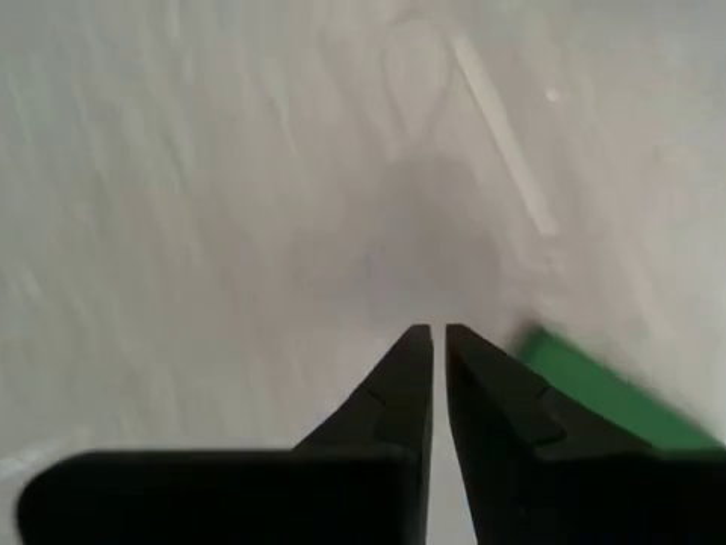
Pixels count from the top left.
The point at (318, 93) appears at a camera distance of 16.0cm.
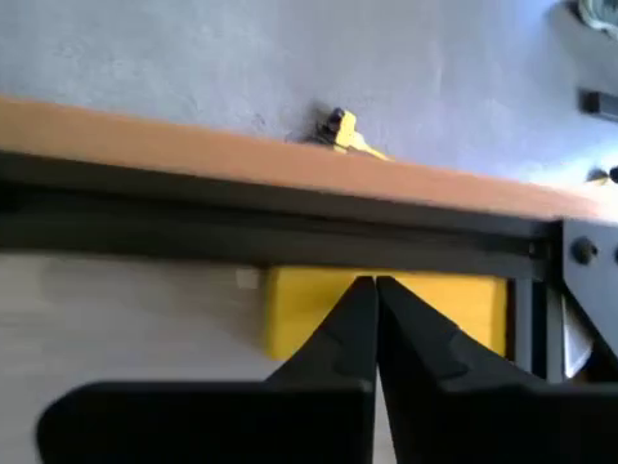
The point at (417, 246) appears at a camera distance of 11.9cm.
